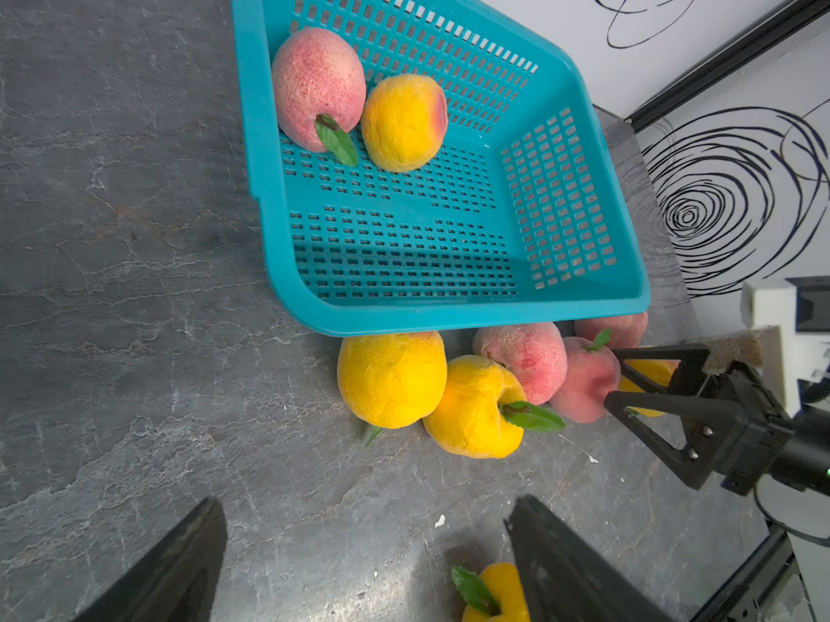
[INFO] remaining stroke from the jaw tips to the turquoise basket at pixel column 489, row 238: 32.3 centimetres
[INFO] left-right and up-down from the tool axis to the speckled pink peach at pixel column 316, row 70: 3.4 centimetres to the left / 12.0 centimetres up
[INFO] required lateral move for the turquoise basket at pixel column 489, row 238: right
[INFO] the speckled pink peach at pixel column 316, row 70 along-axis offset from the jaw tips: 21.9 centimetres
